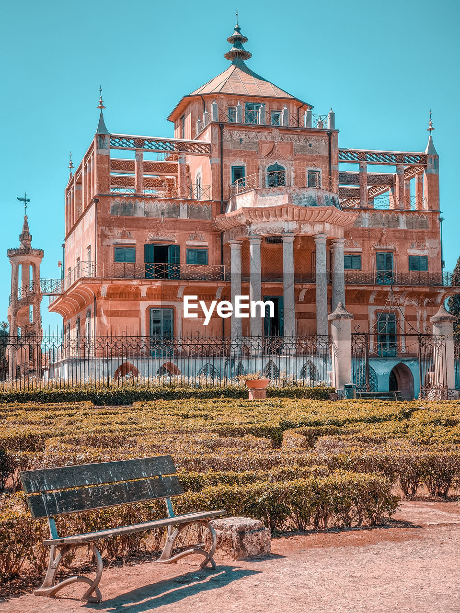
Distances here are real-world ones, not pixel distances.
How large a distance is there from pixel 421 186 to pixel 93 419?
32448 mm

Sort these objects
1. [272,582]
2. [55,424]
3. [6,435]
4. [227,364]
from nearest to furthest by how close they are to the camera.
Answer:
1. [272,582]
2. [6,435]
3. [55,424]
4. [227,364]

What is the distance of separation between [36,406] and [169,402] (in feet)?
11.2

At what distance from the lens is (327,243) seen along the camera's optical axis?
37.8 metres

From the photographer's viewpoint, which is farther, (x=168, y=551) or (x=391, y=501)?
(x=391, y=501)

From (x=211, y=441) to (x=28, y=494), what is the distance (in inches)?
208

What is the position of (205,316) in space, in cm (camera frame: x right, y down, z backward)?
(-125, 53, -3753)

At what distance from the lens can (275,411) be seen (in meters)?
16.4

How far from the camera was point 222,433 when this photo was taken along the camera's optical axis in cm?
1294

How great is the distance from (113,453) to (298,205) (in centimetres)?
2614

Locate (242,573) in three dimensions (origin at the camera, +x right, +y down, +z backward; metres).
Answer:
(0.11, 2.31, -6.25)

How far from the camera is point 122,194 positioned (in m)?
37.2

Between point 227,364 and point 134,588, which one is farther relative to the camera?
point 227,364

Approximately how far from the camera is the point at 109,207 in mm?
36688

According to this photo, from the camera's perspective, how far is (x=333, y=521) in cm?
828

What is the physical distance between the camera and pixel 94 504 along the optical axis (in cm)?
634

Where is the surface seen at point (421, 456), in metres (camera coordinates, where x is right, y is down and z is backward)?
(2.57, 2.02, -9.73)

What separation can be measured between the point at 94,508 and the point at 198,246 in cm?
3203

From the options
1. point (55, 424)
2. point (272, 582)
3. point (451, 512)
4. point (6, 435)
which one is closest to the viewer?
point (272, 582)

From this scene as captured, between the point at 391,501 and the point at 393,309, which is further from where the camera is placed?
the point at 393,309

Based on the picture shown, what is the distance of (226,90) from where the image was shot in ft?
136

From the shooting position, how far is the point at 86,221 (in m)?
39.1

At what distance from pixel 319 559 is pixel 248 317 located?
30.3 metres
